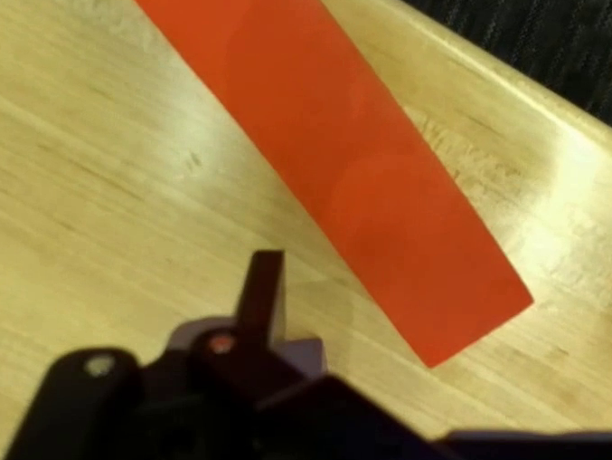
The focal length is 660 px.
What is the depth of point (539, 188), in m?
0.216
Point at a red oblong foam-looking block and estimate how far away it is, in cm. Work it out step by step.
Pixel: (310, 116)
Edges: (259, 150), (368, 63)
Apparent span = √((368 - 259)² + (150 - 63)²) = 139 px
Real span ≈ 3.6 cm
Distance = focal length · real span / apparent span = 660 · 3.6 / 139 = 17.1 cm
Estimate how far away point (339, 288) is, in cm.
22.4
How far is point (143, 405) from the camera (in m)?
0.105
